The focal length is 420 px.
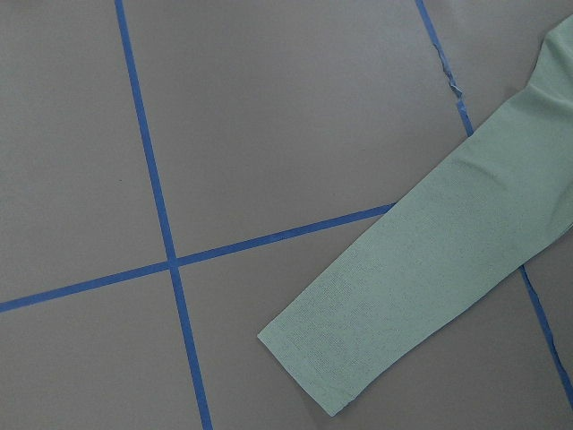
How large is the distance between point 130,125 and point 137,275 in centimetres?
18.3

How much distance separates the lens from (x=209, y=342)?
0.460m

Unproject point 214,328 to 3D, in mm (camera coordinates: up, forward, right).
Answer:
(-123, 464, -81)

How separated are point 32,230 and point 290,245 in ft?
0.969

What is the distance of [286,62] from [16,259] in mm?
400

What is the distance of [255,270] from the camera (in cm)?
48.1

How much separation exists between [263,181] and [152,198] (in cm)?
13.3

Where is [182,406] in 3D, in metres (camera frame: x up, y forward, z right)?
(-0.201, 0.444, -0.112)

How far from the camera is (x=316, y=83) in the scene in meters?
0.538

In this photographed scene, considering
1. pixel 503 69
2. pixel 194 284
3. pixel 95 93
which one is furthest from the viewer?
pixel 503 69

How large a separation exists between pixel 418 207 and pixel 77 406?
0.442 meters

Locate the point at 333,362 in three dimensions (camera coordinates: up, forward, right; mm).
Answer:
(-160, 460, 51)

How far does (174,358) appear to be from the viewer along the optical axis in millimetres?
454

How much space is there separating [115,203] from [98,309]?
0.121m

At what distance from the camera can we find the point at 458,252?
1.637ft

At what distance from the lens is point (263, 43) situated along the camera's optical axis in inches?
21.53

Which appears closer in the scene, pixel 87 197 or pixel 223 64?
pixel 87 197

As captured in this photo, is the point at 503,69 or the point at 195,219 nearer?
the point at 195,219

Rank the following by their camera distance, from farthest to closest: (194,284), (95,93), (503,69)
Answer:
(503,69) > (95,93) > (194,284)

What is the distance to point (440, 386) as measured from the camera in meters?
0.464

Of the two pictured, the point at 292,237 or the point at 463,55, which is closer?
the point at 292,237

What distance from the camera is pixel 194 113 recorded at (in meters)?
0.518

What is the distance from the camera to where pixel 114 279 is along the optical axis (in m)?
0.468
